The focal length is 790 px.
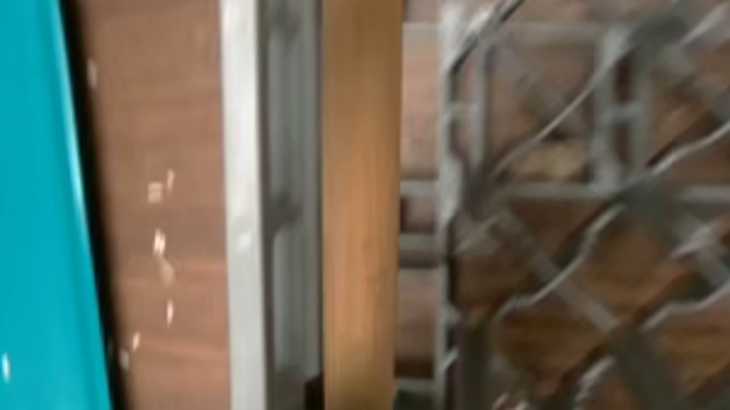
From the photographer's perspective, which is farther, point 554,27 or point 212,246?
point 212,246

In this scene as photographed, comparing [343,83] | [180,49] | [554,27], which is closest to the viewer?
[343,83]

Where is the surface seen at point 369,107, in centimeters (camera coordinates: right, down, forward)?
(0.0, -1.0, 8.0)

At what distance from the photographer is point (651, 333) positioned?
27.7 cm

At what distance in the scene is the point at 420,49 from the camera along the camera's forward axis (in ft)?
0.886

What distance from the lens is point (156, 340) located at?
31.4 cm

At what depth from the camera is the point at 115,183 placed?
305 mm

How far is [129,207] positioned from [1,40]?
82 mm

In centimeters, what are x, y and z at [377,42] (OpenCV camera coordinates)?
(0.1, -1.6, 7.8)

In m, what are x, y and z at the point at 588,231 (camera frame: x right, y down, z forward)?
(0.076, 0.009, 0.271)

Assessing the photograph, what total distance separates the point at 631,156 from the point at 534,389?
90 mm

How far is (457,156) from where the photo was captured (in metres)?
0.273

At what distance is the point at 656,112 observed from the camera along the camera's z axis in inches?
10.25

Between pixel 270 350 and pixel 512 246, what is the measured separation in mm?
109

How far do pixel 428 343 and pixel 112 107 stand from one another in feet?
0.488

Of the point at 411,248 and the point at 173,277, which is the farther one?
the point at 173,277

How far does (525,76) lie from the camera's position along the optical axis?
0.265 meters

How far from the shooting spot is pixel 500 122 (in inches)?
10.57

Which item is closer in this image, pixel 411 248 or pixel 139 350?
pixel 411 248

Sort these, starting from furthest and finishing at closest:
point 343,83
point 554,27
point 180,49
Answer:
point 180,49 > point 554,27 > point 343,83

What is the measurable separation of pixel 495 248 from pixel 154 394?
15.0 cm

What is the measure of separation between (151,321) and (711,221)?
211mm

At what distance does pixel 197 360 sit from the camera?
31.2cm
